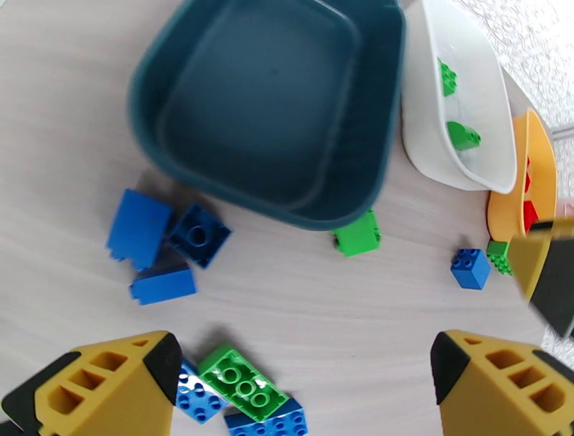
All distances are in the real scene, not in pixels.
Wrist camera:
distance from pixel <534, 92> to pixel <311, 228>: 753 millimeters
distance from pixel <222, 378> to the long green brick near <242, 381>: 15 millimeters
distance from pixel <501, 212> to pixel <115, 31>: 466 millimeters
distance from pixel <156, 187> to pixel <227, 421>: 186 millimeters
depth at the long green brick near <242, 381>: 182 millimeters
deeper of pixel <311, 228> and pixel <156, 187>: pixel <156, 187>
